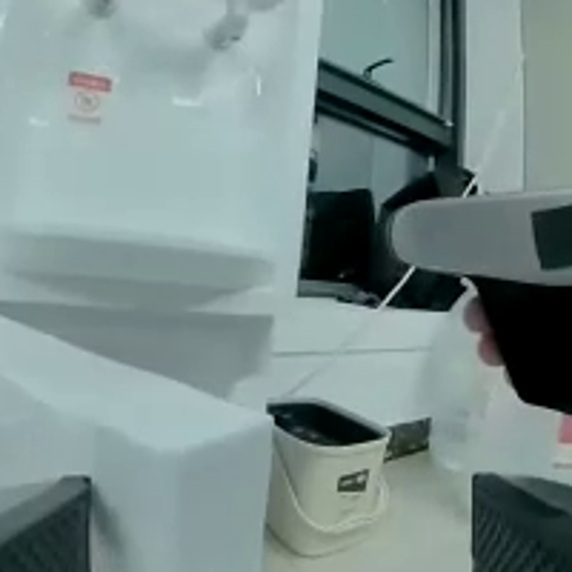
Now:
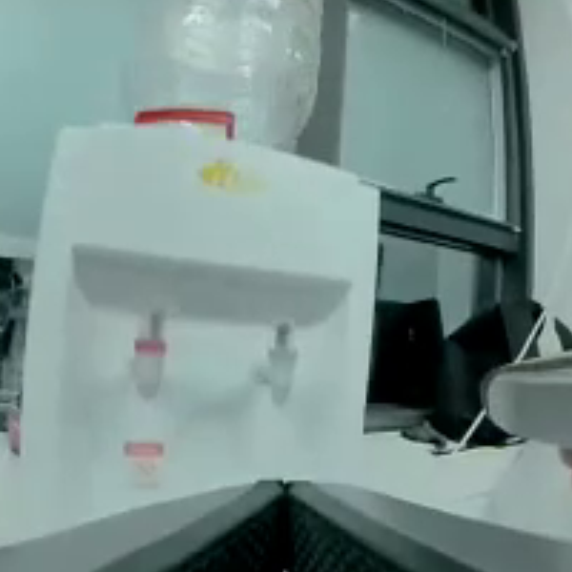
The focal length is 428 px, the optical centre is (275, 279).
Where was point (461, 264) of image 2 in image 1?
[396, 156]
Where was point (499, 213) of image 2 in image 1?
[432, 105]
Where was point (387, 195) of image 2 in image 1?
[326, 67]
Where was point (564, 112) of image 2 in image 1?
[498, 18]
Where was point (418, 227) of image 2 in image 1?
[356, 104]
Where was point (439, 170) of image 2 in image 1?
[376, 54]
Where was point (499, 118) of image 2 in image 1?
[435, 23]
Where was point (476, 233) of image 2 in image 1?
[410, 119]
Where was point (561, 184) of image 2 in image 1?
[493, 82]
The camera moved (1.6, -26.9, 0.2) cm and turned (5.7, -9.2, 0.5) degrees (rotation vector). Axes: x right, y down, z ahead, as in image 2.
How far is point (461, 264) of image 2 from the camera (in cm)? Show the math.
In image 1: (396, 156)
Lens distortion: too large to triangulate
Depth by eye: about 148.9 cm
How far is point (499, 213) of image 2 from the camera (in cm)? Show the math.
In image 1: (432, 105)
Lens distortion: too large to triangulate
Depth by eye: about 148.2 cm
